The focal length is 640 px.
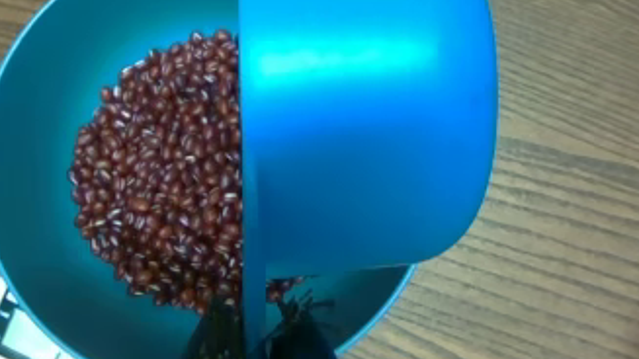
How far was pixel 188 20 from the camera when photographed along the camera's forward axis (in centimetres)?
27.8

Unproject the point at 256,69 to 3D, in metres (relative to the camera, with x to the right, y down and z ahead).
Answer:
(-0.009, -0.016, 0.088)

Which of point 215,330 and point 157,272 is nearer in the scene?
point 215,330

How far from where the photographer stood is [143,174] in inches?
10.57

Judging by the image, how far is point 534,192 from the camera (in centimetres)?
33.8

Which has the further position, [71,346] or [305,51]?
[71,346]

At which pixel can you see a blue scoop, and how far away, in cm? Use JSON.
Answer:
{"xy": [360, 71], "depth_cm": 9.1}

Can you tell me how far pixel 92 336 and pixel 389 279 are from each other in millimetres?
108

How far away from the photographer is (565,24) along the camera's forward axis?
351 mm

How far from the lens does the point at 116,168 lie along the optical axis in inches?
10.63

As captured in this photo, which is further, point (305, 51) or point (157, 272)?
point (157, 272)

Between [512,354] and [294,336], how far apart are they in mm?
271

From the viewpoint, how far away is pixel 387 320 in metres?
0.324

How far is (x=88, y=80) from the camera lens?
0.270 meters

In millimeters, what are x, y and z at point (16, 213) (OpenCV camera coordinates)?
(-114, 13, 234)

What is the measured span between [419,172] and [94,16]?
0.635ft

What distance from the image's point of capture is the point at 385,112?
0.093 metres

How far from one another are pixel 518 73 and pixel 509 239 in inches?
3.49
